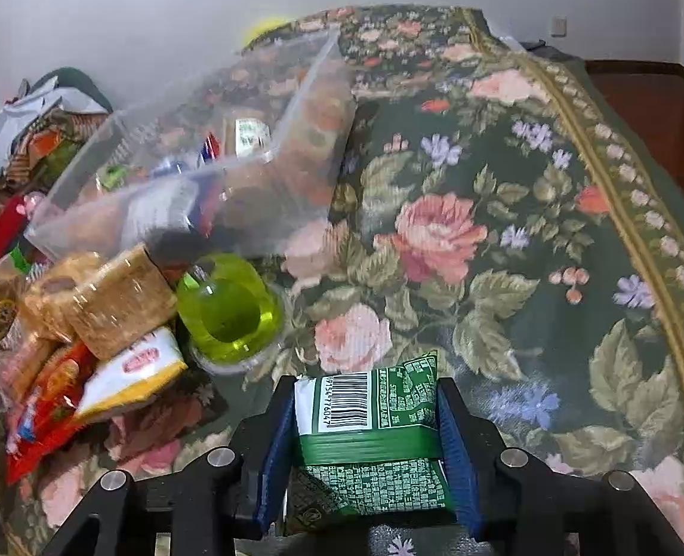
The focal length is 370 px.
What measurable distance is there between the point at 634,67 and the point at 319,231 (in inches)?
84.21

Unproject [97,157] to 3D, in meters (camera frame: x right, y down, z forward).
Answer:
(-0.237, -0.119, 0.287)

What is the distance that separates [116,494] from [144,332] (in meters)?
0.12

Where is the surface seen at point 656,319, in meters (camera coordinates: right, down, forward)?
(0.125, 0.015, 0.107)

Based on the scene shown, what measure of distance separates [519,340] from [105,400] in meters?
0.17

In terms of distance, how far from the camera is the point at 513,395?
116mm

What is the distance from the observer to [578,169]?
167mm

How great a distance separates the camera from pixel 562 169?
17.1cm

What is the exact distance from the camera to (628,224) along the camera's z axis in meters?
0.14

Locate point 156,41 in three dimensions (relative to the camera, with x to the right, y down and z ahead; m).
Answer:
(-0.846, -1.068, 1.254)

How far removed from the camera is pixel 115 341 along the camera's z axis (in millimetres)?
155

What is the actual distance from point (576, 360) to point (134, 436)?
198mm

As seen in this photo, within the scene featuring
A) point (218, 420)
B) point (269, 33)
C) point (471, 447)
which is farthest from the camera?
point (269, 33)

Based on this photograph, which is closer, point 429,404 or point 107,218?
point 429,404

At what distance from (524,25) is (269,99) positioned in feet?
5.26

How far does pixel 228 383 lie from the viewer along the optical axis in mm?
158

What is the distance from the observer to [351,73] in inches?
18.41

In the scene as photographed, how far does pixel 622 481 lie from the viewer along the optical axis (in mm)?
55

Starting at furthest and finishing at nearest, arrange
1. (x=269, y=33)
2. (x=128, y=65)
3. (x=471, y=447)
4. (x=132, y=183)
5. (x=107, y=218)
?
(x=128, y=65) → (x=269, y=33) → (x=132, y=183) → (x=107, y=218) → (x=471, y=447)

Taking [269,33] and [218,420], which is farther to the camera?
[269,33]

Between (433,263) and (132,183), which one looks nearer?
(433,263)

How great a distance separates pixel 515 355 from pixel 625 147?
15.5 centimetres

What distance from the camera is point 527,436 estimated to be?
105 mm
